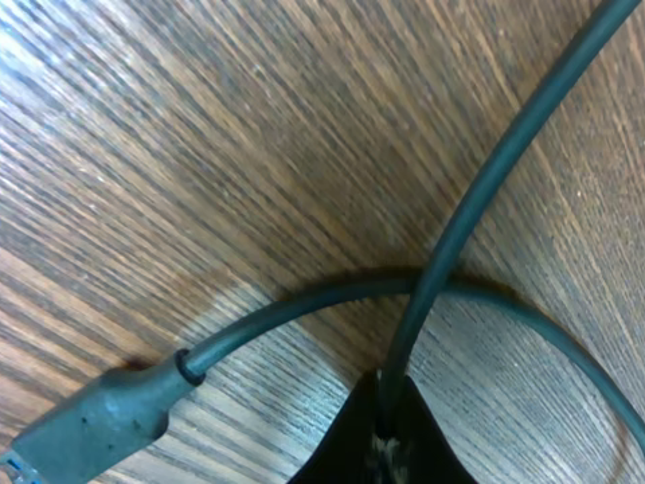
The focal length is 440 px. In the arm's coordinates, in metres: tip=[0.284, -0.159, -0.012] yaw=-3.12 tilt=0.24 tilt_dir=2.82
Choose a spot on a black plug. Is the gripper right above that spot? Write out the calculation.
Black plug: at (106, 422)
Where the gripper would land: (382, 387)
Offset right in the image ≈ -0.052 m
Offset up in the image ≈ 0.009 m (measured in the arm's xy plane; from this camera angle, the point appears below the landing spot)
Image right, in the arm's axes = (cos(yaw), sin(yaw)) = (cos(-3.12), sin(-3.12)) = (-1.000, -0.022)
Image up, in the arm's axes = (-sin(yaw), cos(yaw)) = (0.022, -1.000)
Move = offset right · image right + offset up · image up = -0.052 · (-1.000, -0.022) + 0.009 · (0.022, -1.000) = (0.052, -0.008) m
Goal = tip + move = (0.284, -0.159) + (0.052, -0.008) = (0.336, -0.167) m
Distance to move = √(0.052² + (-0.008)²) = 0.053 m
Lined up (within 0.02 m)? 0.053 ≥ 0.02, so no
